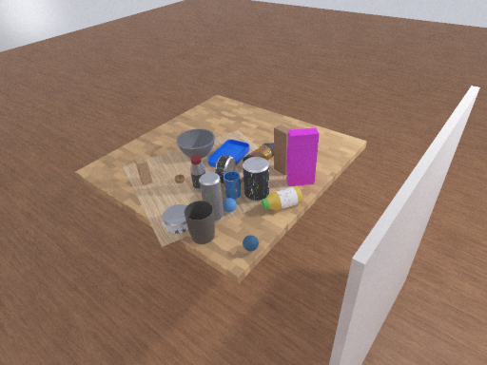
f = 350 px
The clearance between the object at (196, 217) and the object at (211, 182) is 1.6 centimeters.
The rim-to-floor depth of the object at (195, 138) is 5.6 centimeters.
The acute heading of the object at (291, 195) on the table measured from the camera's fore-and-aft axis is 72°.
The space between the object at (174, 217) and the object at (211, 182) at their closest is 2.9 centimeters.
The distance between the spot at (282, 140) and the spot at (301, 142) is 8.6 centimeters.
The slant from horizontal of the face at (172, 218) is 1°.
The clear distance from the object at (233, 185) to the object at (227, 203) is 2.6 centimeters.
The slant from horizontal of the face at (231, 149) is 1°.
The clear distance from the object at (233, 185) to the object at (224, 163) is 1.1 centimeters.
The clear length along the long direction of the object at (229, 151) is 14.6 centimeters.
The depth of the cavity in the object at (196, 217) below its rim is 8.2 centimeters.
